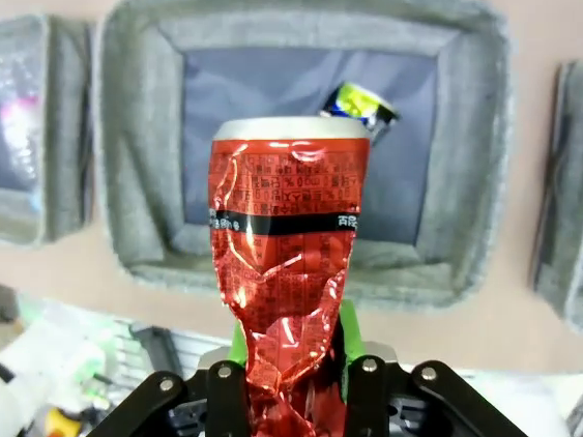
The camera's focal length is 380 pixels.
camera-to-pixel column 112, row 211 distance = 267 mm
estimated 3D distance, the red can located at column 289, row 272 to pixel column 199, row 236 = 248 mm
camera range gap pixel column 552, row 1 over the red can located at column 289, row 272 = 142 mm
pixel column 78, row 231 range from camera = 340 mm
